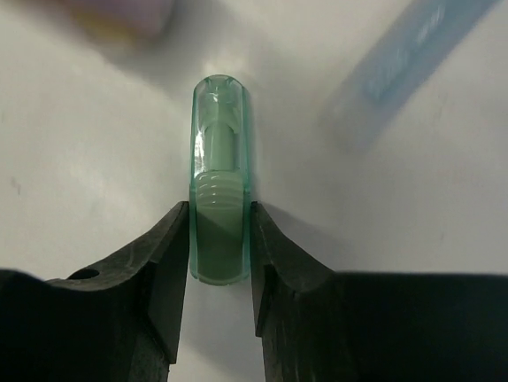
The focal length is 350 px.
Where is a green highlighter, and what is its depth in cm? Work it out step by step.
Location: (220, 191)
Endpoints: (219, 75), (219, 284)
Size in pixels = 284 - 75 = 209 px
True size ~ 8.1 cm
Depth = focal length * true size / size in pixels = 350 * 8.1 / 209 = 13.6 cm
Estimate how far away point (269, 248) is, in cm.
9.3
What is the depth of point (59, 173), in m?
0.151
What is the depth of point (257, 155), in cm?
14.5
